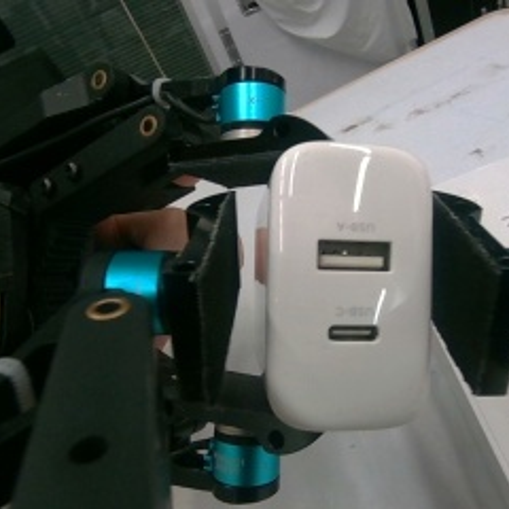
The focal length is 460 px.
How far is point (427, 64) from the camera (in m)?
0.55
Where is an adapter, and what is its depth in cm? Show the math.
Location: (350, 223)
Endpoints: (346, 430), (351, 146)
Size in pixels = sqrt((351 - 346)**2 + (430 - 146)**2) = 284 px
Actual size ~ 4.8 cm
Depth = focal length * actual size / size in pixels = 460 * 4.8 / 284 = 7.8 cm
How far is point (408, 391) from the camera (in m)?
0.08
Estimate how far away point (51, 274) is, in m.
0.13
